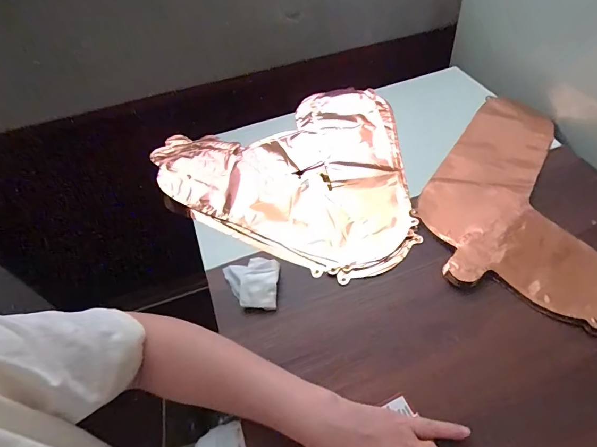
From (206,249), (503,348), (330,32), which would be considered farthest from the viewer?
(330,32)

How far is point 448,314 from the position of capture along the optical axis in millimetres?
407

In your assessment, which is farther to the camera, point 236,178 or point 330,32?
point 330,32

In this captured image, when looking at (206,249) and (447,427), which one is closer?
(447,427)

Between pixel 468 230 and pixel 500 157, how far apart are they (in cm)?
17.6

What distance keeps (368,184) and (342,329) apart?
0.733ft

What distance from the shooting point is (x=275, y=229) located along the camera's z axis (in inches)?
19.88

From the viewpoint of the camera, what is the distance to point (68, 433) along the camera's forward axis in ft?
0.906

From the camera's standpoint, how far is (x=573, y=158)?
1.797 feet

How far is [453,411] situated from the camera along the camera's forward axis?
13.65 inches

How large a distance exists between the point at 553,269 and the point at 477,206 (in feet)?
0.394

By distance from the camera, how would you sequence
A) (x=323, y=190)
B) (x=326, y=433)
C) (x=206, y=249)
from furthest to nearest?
(x=323, y=190) > (x=206, y=249) > (x=326, y=433)

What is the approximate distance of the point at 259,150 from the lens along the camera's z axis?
0.605 meters

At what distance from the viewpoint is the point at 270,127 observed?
0.684m

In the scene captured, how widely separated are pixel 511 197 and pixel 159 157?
541 millimetres

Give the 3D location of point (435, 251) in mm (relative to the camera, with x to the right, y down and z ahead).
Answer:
(175, 36, 462)

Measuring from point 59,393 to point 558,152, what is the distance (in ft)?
2.236

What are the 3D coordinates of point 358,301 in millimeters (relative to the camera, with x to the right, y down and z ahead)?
(71, 92, 430)

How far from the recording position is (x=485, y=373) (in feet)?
1.196

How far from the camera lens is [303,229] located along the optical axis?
0.497 meters

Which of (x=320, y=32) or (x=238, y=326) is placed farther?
(x=320, y=32)

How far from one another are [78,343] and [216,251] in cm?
21.9

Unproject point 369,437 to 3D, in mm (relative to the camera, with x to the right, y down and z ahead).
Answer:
(59, 177, 303)
